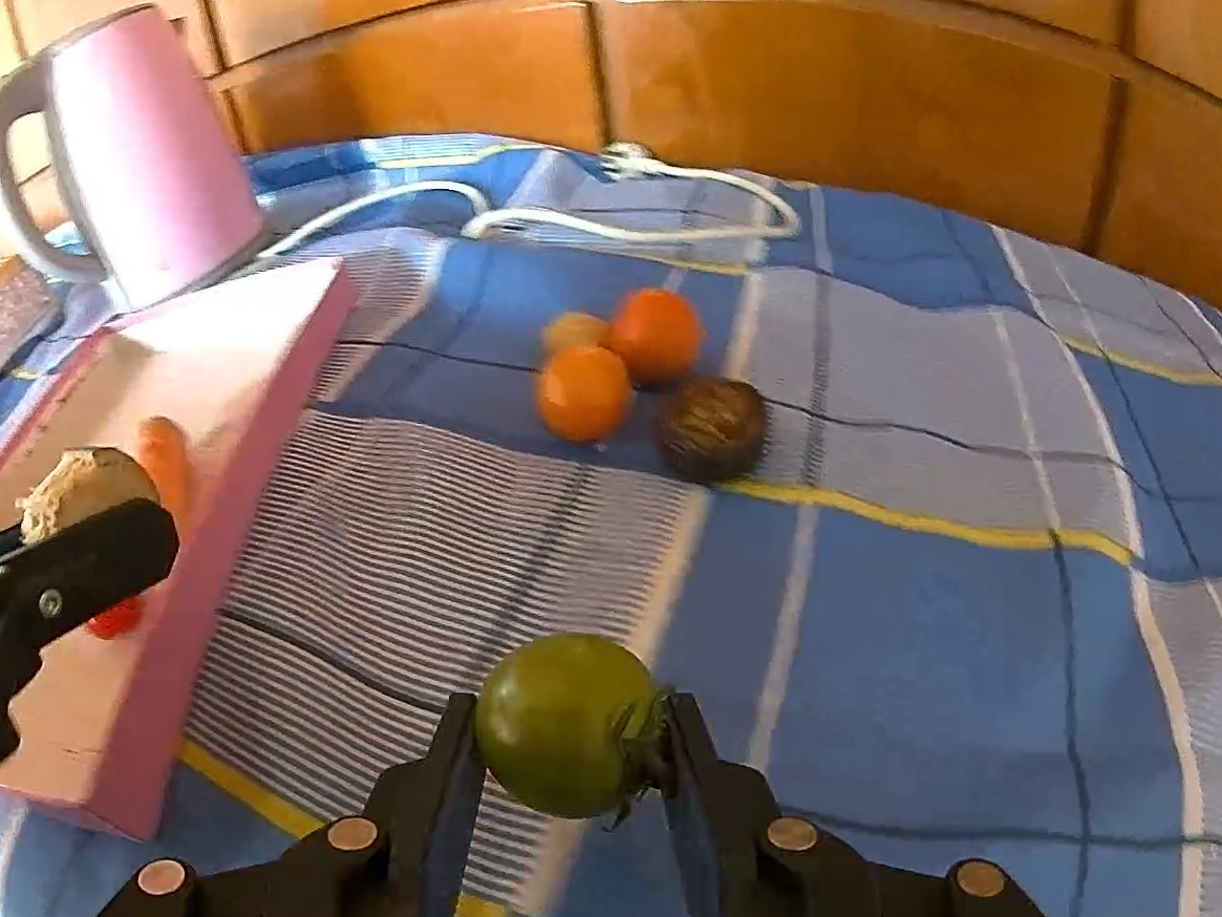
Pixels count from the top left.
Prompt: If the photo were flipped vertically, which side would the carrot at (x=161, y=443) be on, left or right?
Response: left

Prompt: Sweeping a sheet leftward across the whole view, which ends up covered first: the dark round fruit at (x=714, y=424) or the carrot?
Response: the dark round fruit

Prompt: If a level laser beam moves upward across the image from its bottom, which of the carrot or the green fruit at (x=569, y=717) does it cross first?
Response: the green fruit

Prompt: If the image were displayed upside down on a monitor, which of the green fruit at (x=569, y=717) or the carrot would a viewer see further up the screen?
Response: the green fruit

